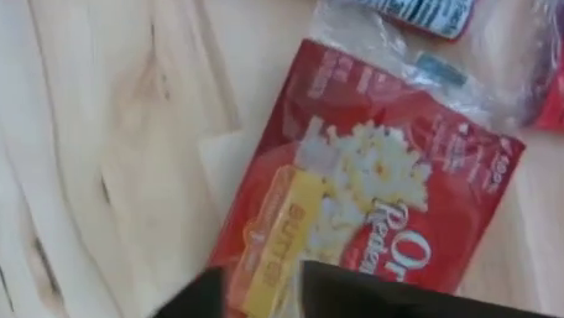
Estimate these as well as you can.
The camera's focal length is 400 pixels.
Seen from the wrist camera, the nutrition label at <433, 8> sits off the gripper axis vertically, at 8.1 centimetres up.
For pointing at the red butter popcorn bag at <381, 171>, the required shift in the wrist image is up.
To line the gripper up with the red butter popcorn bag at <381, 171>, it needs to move 5.7 centimetres to the right.
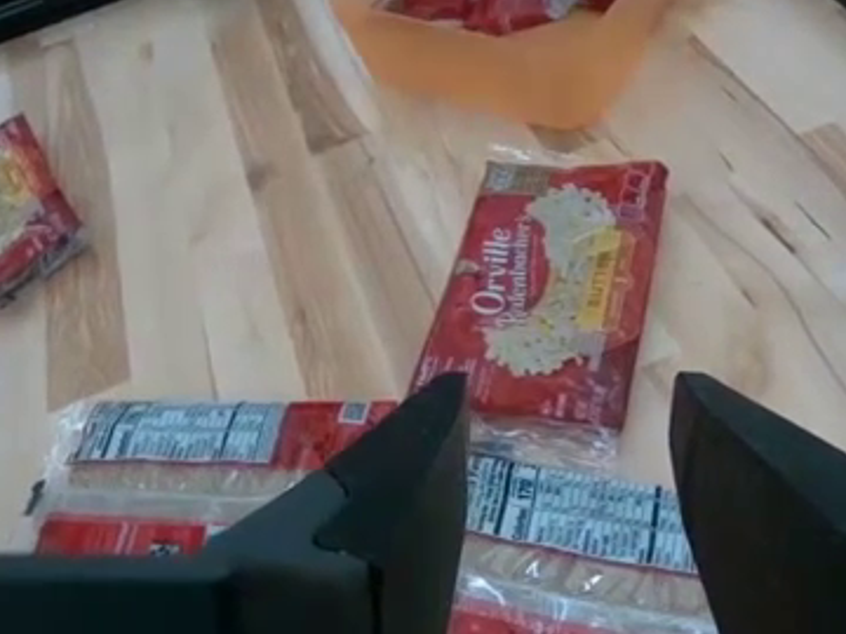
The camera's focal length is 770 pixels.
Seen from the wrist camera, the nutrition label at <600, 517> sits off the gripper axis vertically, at 14.8 centimetres down.
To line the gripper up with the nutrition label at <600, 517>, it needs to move 2.8 centimetres to the right.
